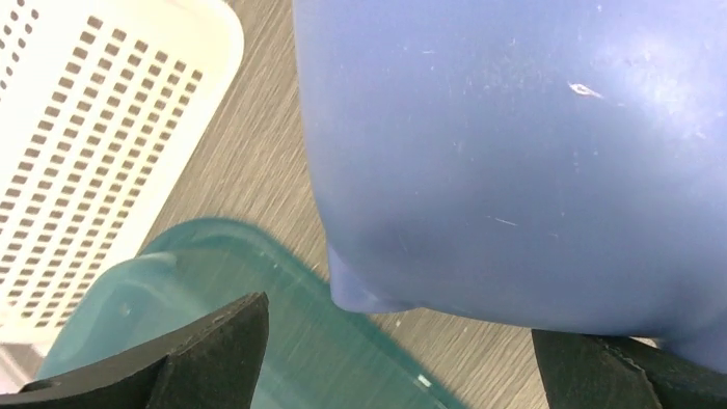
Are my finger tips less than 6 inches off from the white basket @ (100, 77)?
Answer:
no
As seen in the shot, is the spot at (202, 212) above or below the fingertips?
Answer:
above
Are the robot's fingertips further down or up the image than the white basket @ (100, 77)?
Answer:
down
